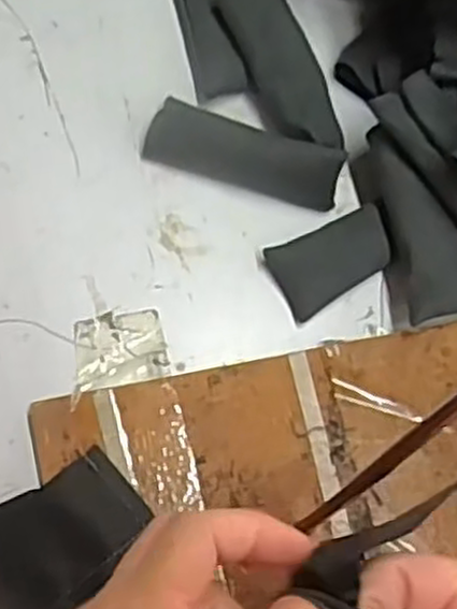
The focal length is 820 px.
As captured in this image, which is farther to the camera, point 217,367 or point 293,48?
point 293,48

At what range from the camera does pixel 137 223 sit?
45.7 centimetres

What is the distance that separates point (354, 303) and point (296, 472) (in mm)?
102

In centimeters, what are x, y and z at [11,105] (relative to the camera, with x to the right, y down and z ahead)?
(-12.2, -11.0, 47.4)

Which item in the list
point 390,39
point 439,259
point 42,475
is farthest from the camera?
point 390,39

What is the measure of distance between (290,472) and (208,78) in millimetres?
229

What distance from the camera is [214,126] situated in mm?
469

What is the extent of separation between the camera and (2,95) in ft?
1.564

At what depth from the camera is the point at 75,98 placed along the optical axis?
481mm

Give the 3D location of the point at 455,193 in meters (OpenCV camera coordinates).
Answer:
(0.111, -0.053, 0.430)

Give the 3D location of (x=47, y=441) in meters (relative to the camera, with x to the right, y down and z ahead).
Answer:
(-0.089, 0.068, 0.396)

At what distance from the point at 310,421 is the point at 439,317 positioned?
0.091m

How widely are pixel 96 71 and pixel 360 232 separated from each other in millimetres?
176

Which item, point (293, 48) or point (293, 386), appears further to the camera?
point (293, 48)

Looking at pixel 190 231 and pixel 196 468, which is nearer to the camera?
pixel 196 468

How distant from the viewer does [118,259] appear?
0.448m

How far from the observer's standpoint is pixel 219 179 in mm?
473

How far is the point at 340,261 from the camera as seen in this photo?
1.483 feet

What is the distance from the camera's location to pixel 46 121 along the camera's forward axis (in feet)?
1.551

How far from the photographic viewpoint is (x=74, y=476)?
0.389 m

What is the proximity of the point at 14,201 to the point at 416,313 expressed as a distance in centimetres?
22.2

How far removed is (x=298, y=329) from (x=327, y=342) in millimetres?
17

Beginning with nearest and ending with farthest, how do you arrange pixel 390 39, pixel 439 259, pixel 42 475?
pixel 42 475 → pixel 439 259 → pixel 390 39
